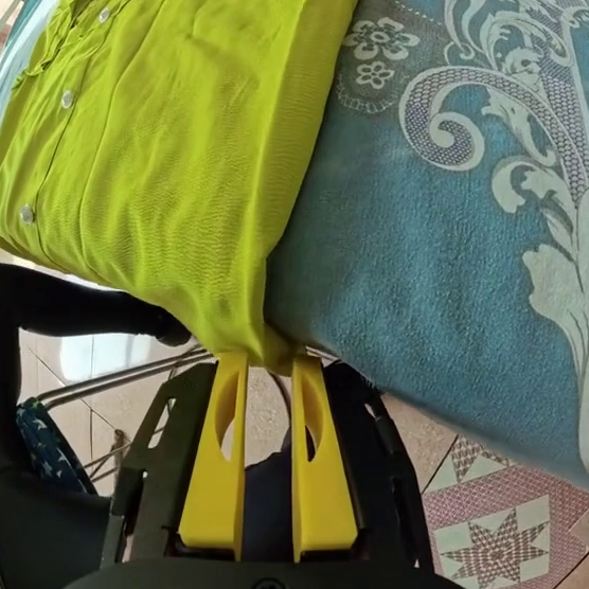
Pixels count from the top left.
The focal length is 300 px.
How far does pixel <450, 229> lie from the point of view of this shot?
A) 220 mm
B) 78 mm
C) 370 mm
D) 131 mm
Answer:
D
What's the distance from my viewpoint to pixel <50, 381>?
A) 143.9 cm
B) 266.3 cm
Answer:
A
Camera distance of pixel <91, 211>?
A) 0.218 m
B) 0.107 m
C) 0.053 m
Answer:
A
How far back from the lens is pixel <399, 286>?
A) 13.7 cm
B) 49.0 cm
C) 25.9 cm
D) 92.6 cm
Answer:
A
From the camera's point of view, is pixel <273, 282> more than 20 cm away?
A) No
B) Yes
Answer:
A
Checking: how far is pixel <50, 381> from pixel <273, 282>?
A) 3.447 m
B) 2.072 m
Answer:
B
